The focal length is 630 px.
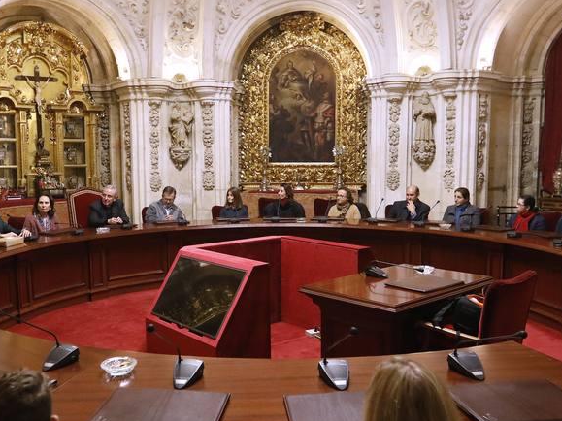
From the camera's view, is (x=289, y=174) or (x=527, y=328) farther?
(x=289, y=174)

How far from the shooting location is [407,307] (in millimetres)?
4126

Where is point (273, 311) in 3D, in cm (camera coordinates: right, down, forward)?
(-9, 104, 642)

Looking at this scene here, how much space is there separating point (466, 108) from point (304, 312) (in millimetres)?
5677

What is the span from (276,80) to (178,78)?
1933 mm

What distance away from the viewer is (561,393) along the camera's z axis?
8.00 ft

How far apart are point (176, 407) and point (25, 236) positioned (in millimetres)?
5058

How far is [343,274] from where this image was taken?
565cm

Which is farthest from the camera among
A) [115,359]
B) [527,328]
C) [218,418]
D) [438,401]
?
[527,328]

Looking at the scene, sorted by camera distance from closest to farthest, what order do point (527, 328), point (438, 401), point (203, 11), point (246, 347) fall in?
point (438, 401) < point (246, 347) < point (527, 328) < point (203, 11)

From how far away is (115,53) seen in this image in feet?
36.1

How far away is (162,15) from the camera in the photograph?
424 inches

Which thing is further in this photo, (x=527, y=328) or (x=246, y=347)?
(x=527, y=328)

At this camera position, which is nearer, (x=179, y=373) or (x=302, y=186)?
(x=179, y=373)

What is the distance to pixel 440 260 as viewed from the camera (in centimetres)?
763

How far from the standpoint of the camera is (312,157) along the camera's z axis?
12.1 metres

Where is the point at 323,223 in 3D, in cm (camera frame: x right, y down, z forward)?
(52, 17, 803)

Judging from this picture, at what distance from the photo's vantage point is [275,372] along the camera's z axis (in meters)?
2.67

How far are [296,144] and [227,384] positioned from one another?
977 cm

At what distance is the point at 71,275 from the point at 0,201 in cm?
416

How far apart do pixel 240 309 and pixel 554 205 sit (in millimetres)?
8081

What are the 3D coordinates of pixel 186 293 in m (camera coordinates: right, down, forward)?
(-0.69, 0.61, 4.52)

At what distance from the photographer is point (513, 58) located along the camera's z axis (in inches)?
425
